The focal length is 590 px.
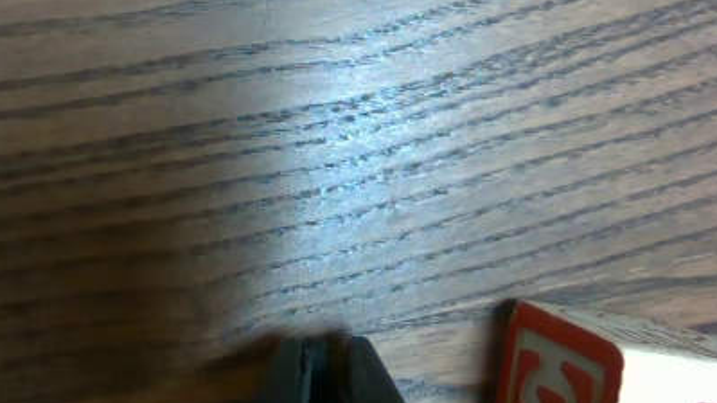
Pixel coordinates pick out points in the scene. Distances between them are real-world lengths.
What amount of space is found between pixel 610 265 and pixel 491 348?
0.090 ft

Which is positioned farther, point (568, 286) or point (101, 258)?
point (568, 286)

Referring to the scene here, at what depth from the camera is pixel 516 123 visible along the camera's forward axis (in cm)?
10.7

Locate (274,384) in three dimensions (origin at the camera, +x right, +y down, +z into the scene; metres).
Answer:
(-0.011, 0.023, 0.075)

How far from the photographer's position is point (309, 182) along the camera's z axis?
98mm

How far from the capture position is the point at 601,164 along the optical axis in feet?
0.365

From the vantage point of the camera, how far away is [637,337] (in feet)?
0.285

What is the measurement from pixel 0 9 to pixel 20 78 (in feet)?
0.036

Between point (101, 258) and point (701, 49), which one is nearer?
point (101, 258)

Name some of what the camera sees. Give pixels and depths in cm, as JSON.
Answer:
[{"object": "red-marked cube", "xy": [554, 400], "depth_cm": 9.1}]

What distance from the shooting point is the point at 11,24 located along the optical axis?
0.279 ft

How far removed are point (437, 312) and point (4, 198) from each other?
74mm

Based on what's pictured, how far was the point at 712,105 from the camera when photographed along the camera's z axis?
0.116 m

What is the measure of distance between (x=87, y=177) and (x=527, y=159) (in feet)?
0.248

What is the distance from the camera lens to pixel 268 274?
0.097 meters

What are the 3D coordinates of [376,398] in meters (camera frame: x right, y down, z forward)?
(0.002, 0.023, 0.072)

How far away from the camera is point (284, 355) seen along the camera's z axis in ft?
0.273
